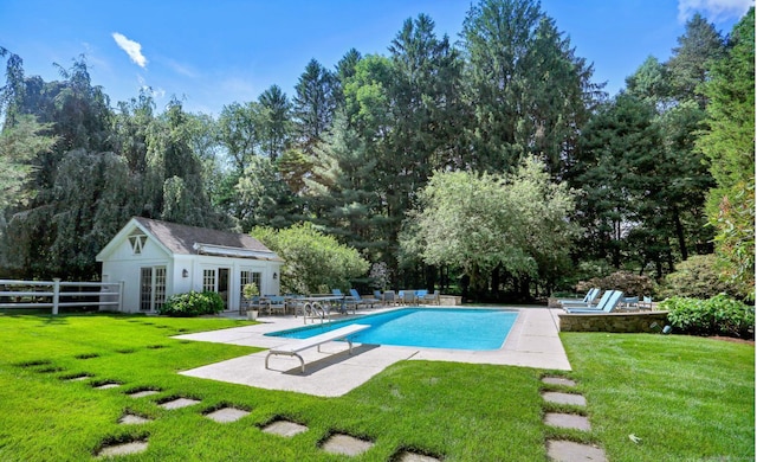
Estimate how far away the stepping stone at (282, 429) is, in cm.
352.1
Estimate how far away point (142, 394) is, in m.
4.43
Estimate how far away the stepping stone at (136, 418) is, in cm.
367.0
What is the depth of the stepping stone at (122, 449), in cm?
309.8
